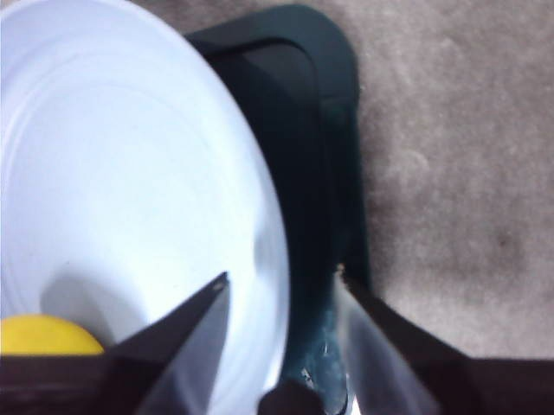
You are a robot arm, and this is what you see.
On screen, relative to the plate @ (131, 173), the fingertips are lower.
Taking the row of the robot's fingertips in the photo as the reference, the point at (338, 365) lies below it.
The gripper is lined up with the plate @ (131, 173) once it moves 66 millimeters to the left and 25 millimeters up.
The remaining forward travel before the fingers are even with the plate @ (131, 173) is 56 millimeters.
